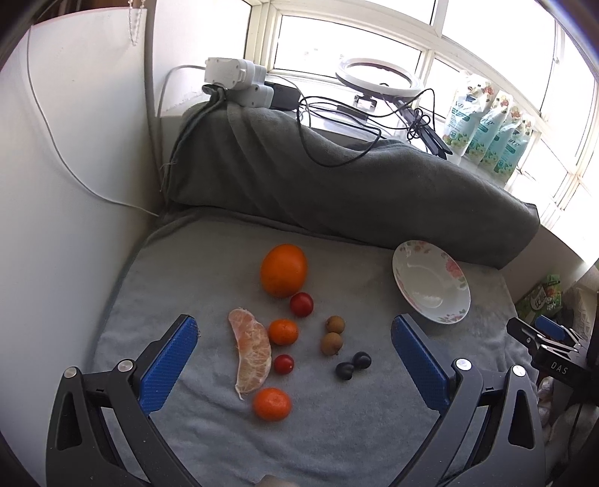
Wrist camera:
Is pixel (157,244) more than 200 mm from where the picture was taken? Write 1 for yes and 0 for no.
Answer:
1
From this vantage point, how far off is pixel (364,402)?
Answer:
23.0 cm.
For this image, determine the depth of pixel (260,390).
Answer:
22.8 cm.
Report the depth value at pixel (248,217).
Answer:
40.4 cm.
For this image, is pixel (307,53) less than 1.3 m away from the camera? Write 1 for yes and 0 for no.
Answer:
1
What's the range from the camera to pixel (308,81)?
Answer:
78.5 cm.
